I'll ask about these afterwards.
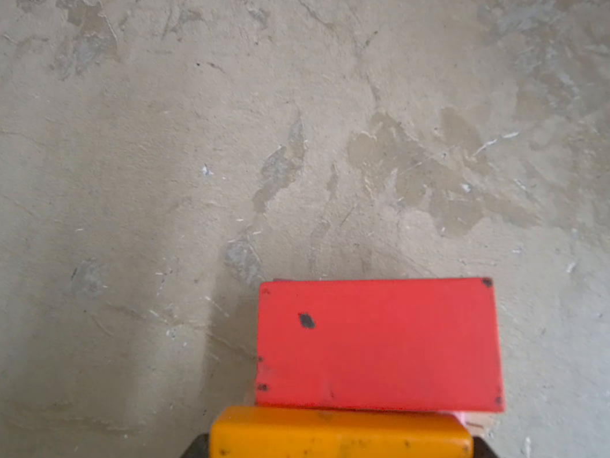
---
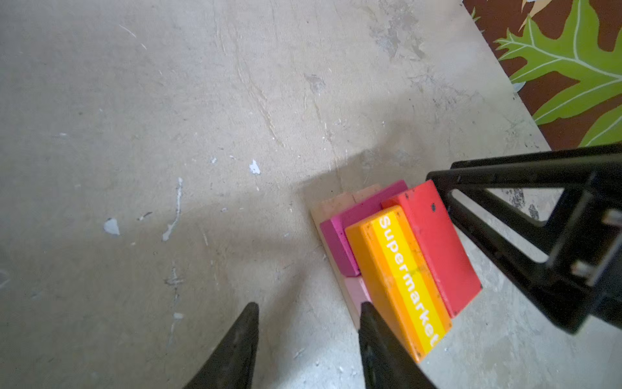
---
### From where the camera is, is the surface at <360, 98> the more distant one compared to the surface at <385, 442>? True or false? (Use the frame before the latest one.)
true

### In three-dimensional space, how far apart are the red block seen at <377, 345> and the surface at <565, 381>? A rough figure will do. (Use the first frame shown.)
roughly 7 centimetres

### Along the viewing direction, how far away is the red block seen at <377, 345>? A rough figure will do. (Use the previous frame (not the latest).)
roughly 9 centimetres

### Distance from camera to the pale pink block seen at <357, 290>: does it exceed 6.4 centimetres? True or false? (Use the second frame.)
true

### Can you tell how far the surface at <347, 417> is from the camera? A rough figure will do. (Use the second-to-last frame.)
roughly 9 centimetres

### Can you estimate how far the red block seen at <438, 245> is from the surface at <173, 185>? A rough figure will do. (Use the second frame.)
roughly 14 centimetres

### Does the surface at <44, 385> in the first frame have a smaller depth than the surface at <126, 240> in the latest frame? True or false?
false

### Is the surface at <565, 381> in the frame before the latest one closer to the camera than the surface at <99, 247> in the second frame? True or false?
false

